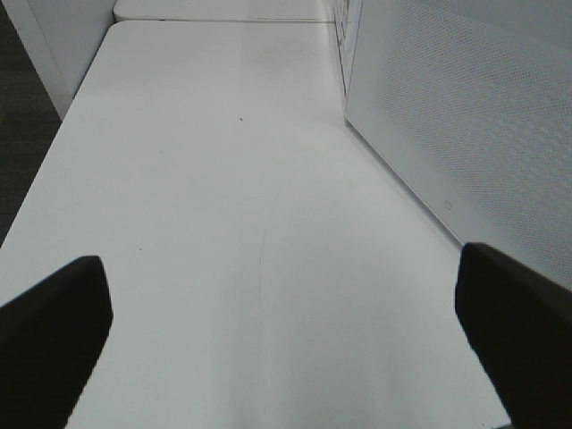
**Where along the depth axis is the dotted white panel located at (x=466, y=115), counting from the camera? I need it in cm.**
about 35.2 centimetres

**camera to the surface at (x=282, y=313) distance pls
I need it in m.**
about 0.375 metres

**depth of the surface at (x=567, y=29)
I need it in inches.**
about 10.0 inches

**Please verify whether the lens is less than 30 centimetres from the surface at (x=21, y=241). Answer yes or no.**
no

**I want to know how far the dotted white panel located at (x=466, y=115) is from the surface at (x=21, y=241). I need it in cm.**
about 41.2 centimetres

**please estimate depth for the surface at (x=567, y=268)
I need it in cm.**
about 31.0 centimetres

